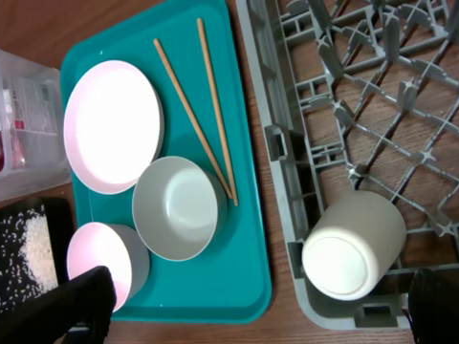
How much further along its pointing direction must the tool tip go to reach the level of the white cup at column 354, row 246 in cm?

10.1 cm

right shift needed to reach the white cup at column 354, row 246? Return a boolean.

true

